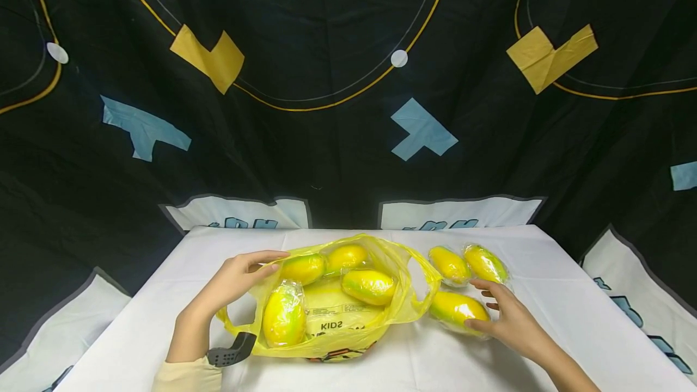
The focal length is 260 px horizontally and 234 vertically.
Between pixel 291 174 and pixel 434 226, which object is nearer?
pixel 291 174

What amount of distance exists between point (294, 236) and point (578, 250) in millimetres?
790

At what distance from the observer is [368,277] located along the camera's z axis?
20.18 inches

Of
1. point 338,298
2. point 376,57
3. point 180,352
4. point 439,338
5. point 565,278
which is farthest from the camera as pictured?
point 565,278

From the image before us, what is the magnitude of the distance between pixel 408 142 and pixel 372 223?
28.1 cm

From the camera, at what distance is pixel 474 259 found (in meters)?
0.577

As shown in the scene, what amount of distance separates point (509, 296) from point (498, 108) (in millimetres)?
382

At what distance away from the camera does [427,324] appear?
0.501m

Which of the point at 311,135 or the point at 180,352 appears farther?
the point at 311,135

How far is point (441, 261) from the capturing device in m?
0.569

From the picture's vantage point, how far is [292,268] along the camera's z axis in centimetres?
52.7

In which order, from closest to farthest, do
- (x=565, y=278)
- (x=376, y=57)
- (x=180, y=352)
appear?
1. (x=180, y=352)
2. (x=376, y=57)
3. (x=565, y=278)

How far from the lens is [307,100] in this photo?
0.484 metres

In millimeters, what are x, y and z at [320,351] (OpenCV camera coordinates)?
(-56, 276, 418)

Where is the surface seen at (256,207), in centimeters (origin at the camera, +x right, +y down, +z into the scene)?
(-25.8, 3.5, 68.5)

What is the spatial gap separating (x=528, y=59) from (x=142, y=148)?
733 mm

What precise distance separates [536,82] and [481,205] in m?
0.333

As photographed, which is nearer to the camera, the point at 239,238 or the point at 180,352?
the point at 180,352

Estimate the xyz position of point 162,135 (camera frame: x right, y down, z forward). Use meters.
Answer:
(-0.391, -0.135, 0.535)

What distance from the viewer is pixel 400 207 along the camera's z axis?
2.270ft

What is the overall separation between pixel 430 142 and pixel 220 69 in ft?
1.414

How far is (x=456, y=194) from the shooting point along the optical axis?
66.0 centimetres

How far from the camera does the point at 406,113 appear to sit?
492mm
